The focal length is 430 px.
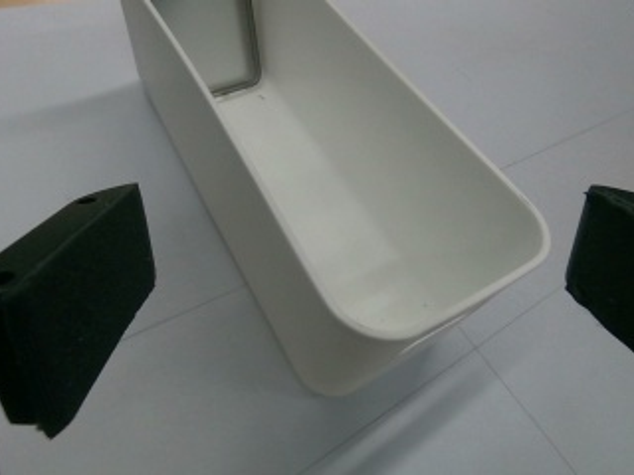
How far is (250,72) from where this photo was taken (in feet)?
1.060

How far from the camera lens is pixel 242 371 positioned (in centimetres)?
20.8

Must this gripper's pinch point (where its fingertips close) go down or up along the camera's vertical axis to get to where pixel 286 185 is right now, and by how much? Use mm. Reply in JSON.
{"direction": "up", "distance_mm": 29}

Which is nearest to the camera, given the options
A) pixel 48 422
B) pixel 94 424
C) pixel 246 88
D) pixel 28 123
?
pixel 48 422

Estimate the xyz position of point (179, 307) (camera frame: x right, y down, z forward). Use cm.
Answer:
(-7.0, 3.6, 22.1)

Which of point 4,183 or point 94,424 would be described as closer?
point 94,424

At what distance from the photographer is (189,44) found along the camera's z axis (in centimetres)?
31.0

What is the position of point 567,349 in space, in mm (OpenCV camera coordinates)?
(145, 65, 242)

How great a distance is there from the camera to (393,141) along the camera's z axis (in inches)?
8.87

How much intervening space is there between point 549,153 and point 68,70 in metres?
0.370

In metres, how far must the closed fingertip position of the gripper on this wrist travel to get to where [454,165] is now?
0.104

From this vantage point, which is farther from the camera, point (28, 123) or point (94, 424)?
point (28, 123)

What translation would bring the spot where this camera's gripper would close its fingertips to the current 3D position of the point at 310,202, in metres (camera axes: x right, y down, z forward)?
(-0.013, -0.017, 0.163)

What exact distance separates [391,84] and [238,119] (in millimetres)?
131

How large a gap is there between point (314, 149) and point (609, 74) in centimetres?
35.1

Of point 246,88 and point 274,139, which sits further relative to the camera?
point 246,88

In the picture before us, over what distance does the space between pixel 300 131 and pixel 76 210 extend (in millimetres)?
238

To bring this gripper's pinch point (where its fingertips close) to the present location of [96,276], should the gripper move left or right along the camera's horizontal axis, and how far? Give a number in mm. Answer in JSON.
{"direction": "left", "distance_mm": 46}

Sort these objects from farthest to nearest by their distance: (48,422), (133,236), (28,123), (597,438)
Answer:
(28,123) > (597,438) > (133,236) > (48,422)

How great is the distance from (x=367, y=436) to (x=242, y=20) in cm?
27.8

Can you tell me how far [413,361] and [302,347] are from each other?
2.94 inches

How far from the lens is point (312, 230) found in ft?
0.851

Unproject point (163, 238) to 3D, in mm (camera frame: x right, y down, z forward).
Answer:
(-85, 1, 243)

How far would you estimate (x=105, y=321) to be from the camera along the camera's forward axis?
0.251ft

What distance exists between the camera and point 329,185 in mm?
281

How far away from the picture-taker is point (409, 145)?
21.5 centimetres

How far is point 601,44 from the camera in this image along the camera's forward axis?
46.6 centimetres
